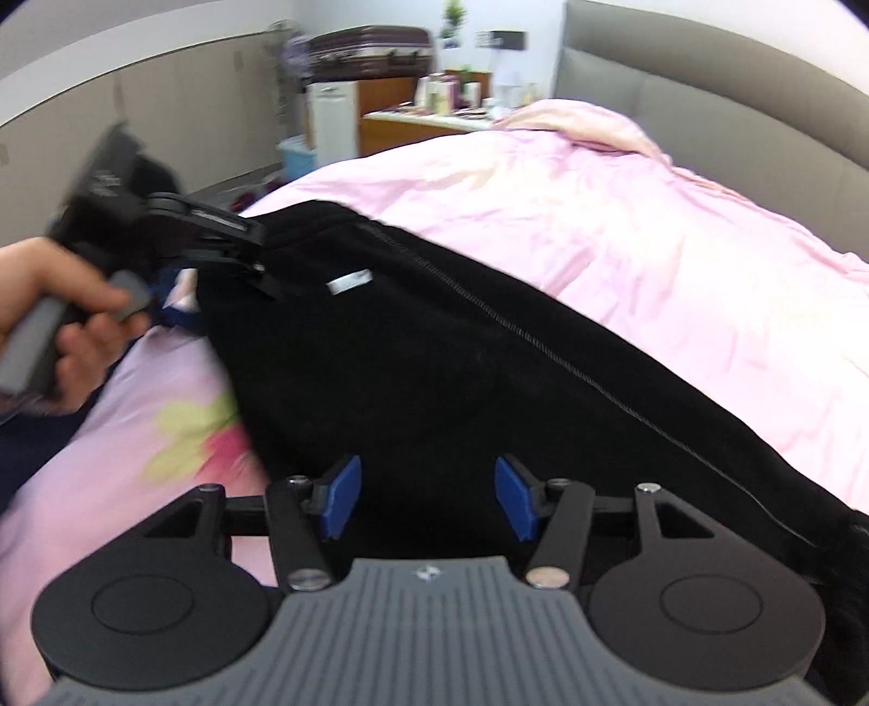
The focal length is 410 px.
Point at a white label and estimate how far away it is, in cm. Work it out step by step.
Pixel: (350, 283)
Opposite edges: (329, 289), (371, 274)
Size in pixels = √((371 - 329)² + (289 - 274)²) = 45 px
Physical size ≈ 3.5 cm
Distance from the camera = focal length × physical size / size in pixels = 410 × 3.5 / 45 = 31.9 cm
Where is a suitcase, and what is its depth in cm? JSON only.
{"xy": [369, 49], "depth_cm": 127.6}
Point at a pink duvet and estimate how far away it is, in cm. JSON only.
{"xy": [624, 228], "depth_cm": 44.3}
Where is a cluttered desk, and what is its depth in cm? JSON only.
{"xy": [434, 109], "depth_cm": 129.2}
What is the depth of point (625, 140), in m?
0.699
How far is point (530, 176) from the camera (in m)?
0.573
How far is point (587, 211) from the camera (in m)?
0.481
